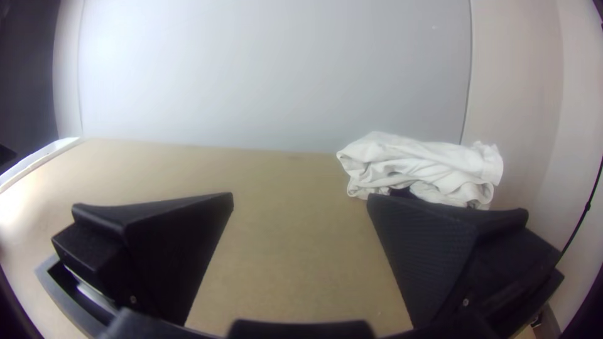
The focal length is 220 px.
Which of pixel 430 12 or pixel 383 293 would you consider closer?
pixel 383 293

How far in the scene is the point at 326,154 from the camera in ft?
1.868

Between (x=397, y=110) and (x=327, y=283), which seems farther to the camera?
(x=397, y=110)

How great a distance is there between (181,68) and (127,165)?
372 mm

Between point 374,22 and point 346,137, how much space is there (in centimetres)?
37.7

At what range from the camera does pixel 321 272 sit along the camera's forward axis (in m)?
0.217

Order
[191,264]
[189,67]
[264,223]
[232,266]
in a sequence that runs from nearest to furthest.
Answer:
1. [191,264]
2. [232,266]
3. [264,223]
4. [189,67]

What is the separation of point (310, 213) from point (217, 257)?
0.161 m

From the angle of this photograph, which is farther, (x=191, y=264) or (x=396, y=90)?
(x=396, y=90)

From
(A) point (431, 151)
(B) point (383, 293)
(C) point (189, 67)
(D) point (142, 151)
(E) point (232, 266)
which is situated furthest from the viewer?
(C) point (189, 67)

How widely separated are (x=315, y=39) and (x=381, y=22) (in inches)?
8.44

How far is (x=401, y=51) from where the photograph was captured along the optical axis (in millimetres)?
575

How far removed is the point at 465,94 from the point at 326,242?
2.363 feet

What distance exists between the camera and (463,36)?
0.533 meters

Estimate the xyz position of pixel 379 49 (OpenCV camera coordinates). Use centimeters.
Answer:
(23.2, -28.4, 57.8)

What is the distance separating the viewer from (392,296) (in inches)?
6.91

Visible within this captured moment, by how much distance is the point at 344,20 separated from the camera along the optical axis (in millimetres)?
555

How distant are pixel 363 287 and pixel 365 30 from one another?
632 millimetres

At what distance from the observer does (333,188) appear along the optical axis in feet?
1.336

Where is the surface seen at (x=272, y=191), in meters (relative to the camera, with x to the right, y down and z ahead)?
(-0.055, 0.086, 0.387)

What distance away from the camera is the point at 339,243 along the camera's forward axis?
0.264 metres

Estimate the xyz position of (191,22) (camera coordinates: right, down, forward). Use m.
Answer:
(-0.368, -0.405, 0.564)

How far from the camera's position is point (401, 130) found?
0.654 m
